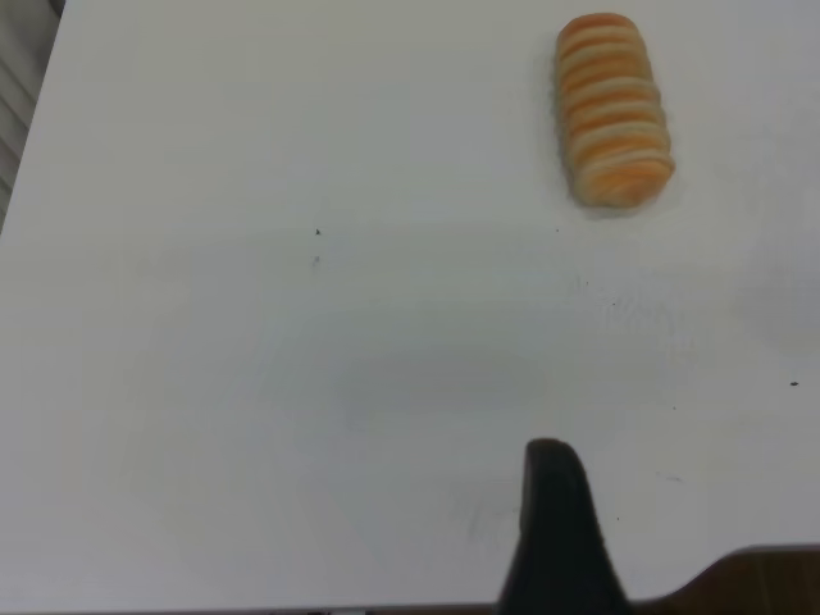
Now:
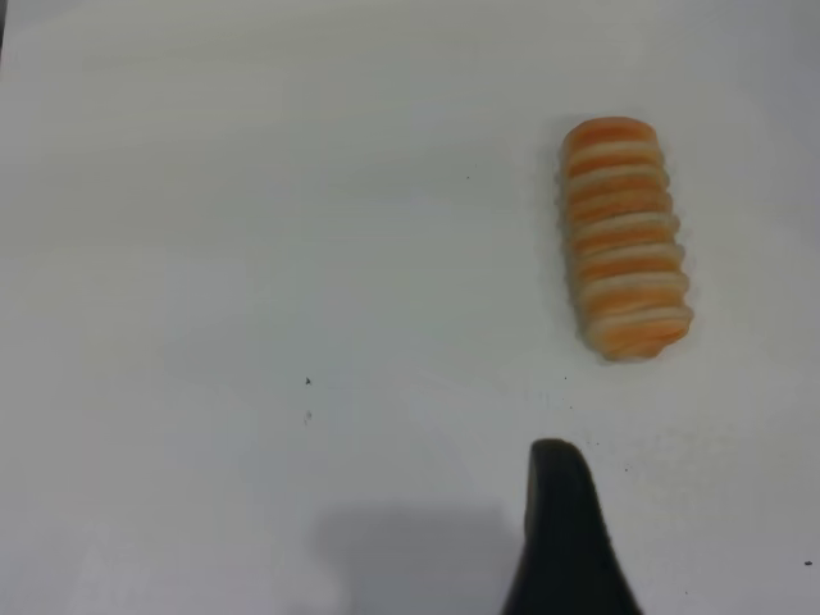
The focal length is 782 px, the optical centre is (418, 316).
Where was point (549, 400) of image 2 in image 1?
[541, 248]
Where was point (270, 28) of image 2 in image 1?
out of view
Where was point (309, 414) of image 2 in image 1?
[315, 260]
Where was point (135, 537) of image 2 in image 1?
[143, 359]
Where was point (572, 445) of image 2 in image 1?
[562, 285]
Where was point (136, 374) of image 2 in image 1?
[157, 226]
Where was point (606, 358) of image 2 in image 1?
[594, 208]
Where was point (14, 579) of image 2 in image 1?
[23, 395]
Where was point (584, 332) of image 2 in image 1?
[574, 189]
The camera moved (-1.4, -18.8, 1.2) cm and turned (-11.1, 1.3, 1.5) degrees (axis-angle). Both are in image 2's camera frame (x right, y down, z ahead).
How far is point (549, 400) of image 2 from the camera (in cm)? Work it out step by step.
In image 1: (541, 248)
Lens distortion: small
With the camera's turn undone = (541, 248) rotated by (11.1, -1.3, -1.5) degrees = (523, 88)
Disparity in y = 88 - 400 = -312 px
Pixels from centre = 88 - 316 = -228 px
Depth = (focal length * move down - pixels from centre * move ahead) / disparity = (782 * (-18.8) - (-228) * 1.2) / (-312) = (-14701.6 - (-273.6)) / (-312) = -14428 / (-312) = 46.2 cm
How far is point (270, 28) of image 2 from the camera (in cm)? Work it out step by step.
In image 1: out of view, so can't triangulate
Depth: about 54.4 cm
